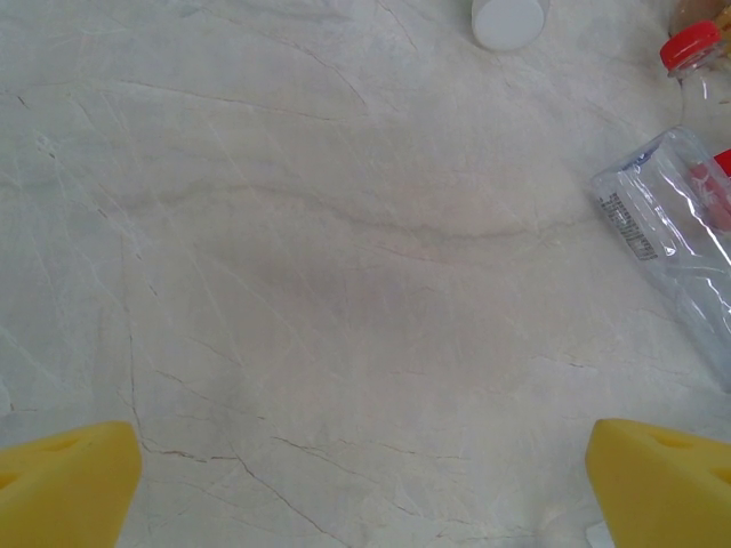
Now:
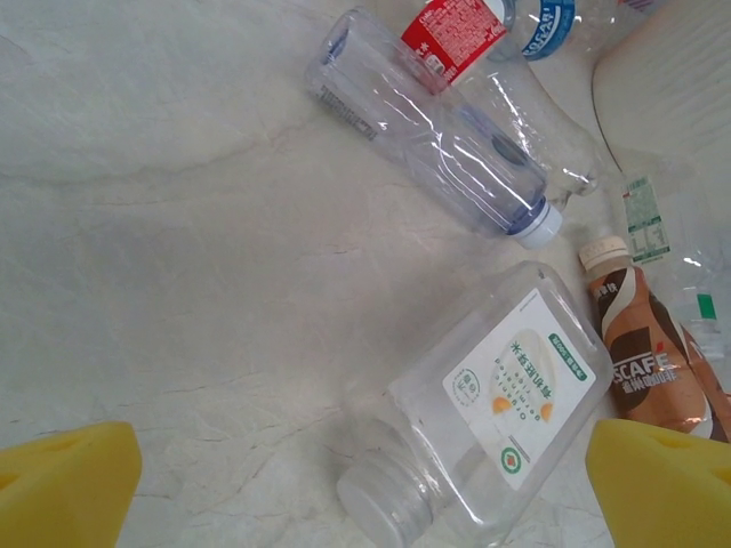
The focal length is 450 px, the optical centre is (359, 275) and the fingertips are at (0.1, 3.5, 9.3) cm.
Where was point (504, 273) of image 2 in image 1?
out of view
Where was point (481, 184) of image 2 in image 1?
out of view
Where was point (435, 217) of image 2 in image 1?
[687, 361]
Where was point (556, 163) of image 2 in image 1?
out of view
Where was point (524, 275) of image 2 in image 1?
out of view
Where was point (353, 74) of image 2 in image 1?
[650, 190]
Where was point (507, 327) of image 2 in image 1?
out of view
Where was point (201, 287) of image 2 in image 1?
[439, 353]
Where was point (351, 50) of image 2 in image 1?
[655, 165]
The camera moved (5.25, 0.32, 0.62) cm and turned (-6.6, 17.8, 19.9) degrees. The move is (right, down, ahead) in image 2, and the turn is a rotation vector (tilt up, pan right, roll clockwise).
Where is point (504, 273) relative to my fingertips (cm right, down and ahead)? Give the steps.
Same point in image 1: out of view, so can't triangulate
Depth by eye ≈ 25.8 cm
Right of the camera = (x − centre x) × depth ÷ focal length = (504 − 359) × 25.8 ÷ 450 = 8.3 cm
Down from the camera = (y − centre y) × depth ÷ focal length = (273 − 275) × 25.8 ÷ 450 = -0.1 cm
Offset = (right, down, depth) − fingertips = (8.3, -0.1, 25.8) − (0.1, 3.5, 9.3) = (8.2, -3.6, 16.5) cm
Would closing now pinch that exact spot? no
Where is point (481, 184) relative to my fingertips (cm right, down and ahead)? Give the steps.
Same point in image 1: out of view, so can't triangulate
Depth by eye ≈ 26.7 cm
Right of the camera = (x − centre x) × depth ÷ focal length = (481 − 359) × 26.7 ÷ 450 = 7.2 cm
Down from the camera = (y − centre y) × depth ÷ focal length = (184 − 275) × 26.7 ÷ 450 = -5.4 cm
Offset = (right, down, depth) − fingertips = (7.2, -5.4, 26.7) − (0.1, 3.5, 9.3) = (7.1, -8.9, 17.4) cm
Would closing now pinch that exact spot? no
